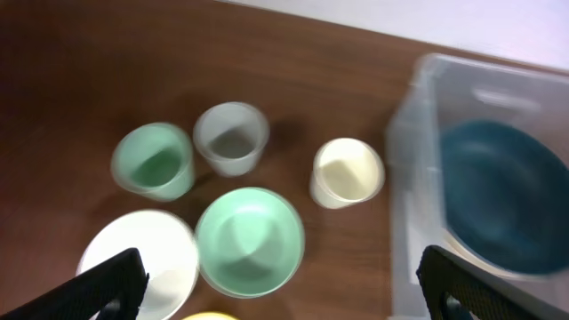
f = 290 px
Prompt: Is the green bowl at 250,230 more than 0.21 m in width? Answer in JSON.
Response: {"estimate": false}

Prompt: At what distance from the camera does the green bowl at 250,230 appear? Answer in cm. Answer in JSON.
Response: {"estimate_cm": 37.4}

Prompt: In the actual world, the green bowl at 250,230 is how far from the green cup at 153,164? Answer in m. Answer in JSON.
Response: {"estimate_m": 0.153}

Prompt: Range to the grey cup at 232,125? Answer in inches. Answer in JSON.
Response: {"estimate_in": 15.2}

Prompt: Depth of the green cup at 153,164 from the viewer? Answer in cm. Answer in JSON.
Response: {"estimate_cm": 37.8}

